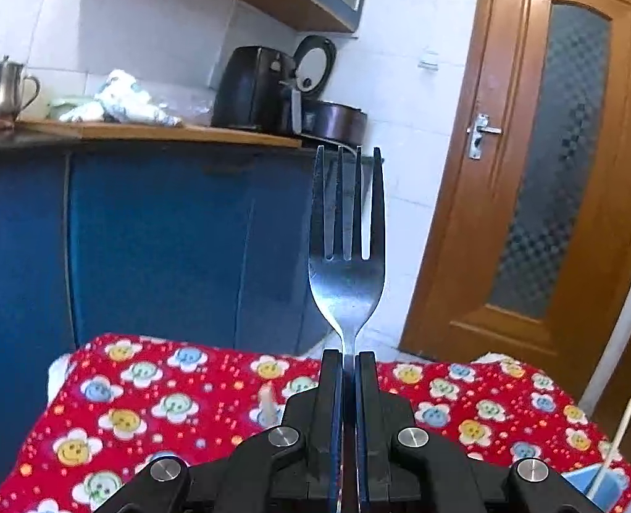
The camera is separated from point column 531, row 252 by 129.3 cm.
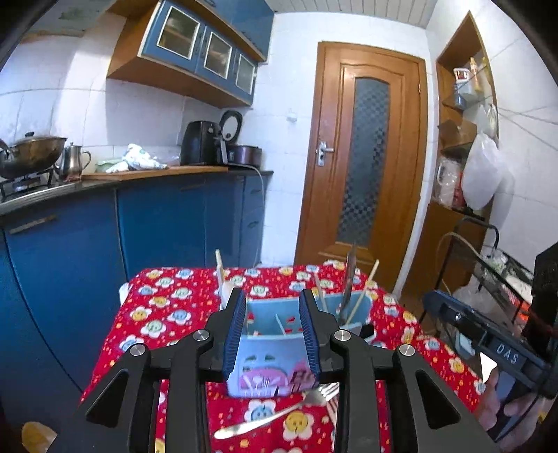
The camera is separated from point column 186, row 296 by 38.6 cm.
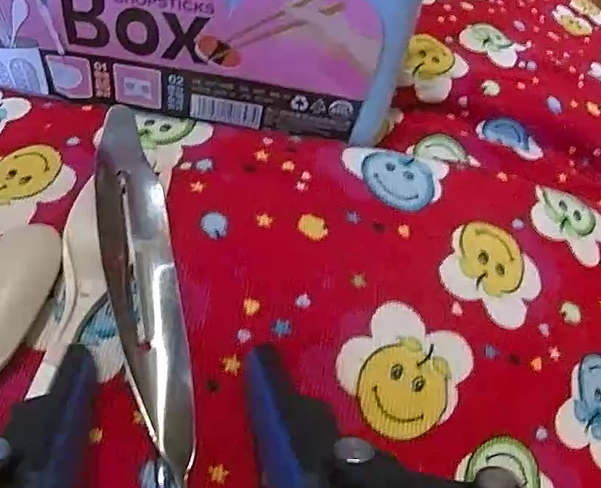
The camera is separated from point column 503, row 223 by 16.7 cm.
